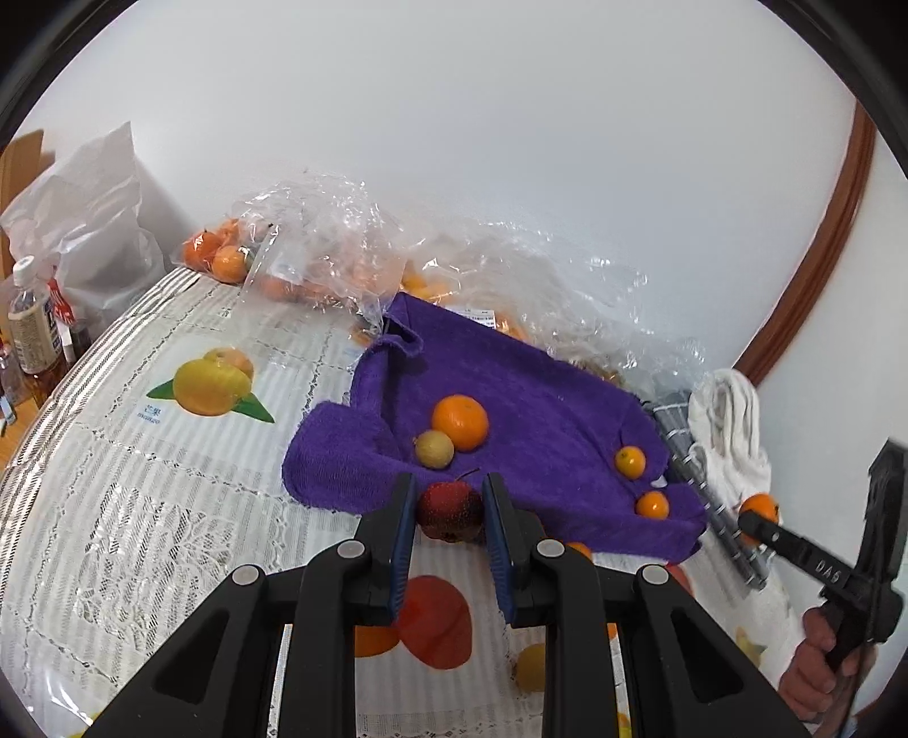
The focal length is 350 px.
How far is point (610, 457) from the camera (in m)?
0.33
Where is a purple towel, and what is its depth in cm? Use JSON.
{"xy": [511, 398], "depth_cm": 32.9}
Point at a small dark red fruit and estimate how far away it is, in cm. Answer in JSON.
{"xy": [450, 511], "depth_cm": 10.6}
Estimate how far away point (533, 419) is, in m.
0.32
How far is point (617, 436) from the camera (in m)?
0.36
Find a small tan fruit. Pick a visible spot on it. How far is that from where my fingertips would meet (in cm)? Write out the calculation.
Where the fingertips would meet: pixel (450, 484), depth ≈ 13.1 cm
Small tan fruit: pixel (434, 449), depth ≈ 21.1 cm
Ahead = object depth - fingertip depth = 21.1 - 13.1 = 8.0 cm
Right of the fingertips ≈ -0.9 cm
Down from the fingertips ≈ -0.1 cm
Distance = sqrt(ahead^2 + right^2 + down^2) = sqrt(8.0^2 + (-0.9)^2 + (-0.1)^2) = 8.1 cm
